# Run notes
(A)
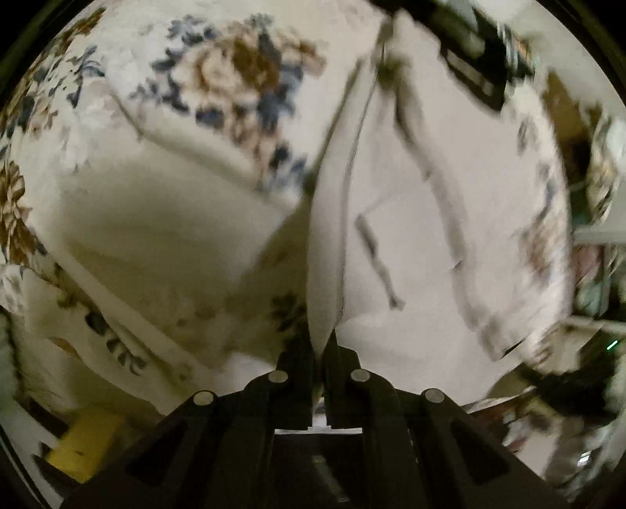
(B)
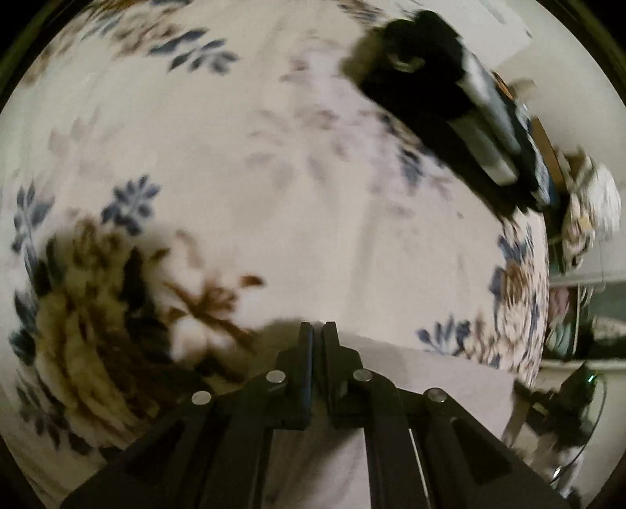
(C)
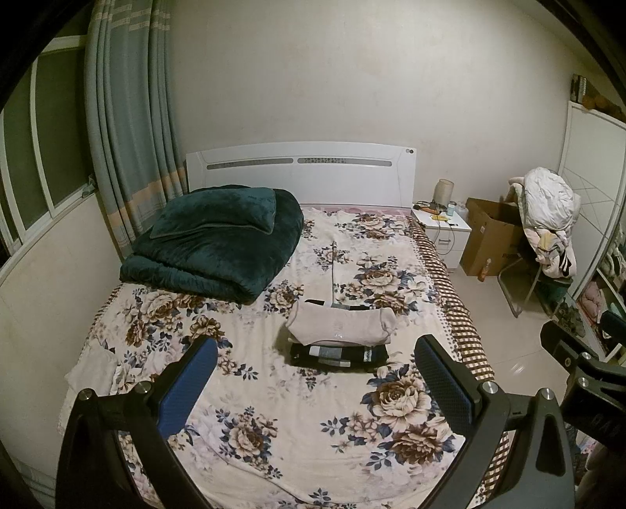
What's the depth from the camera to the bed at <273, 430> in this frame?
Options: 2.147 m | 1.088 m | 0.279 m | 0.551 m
0.551 m
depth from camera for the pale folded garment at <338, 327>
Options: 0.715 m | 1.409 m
0.715 m
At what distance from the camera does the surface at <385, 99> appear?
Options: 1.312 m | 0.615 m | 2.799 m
1.312 m
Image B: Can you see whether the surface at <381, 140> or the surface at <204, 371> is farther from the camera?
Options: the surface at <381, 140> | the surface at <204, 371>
the surface at <381, 140>
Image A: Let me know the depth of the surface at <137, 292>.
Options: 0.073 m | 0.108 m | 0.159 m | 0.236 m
0.108 m
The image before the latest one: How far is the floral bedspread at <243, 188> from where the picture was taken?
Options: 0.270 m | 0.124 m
0.124 m
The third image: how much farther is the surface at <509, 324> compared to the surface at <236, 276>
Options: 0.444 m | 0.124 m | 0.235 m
0.444 m
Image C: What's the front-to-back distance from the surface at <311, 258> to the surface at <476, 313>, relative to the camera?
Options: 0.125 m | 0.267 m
0.267 m
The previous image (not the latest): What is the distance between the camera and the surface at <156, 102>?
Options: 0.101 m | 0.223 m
0.101 m
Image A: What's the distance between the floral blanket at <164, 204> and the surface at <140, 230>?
0.021 m.
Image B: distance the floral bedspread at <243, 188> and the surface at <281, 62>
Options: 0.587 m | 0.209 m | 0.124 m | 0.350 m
0.124 m
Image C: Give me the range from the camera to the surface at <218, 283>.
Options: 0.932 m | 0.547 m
0.932 m
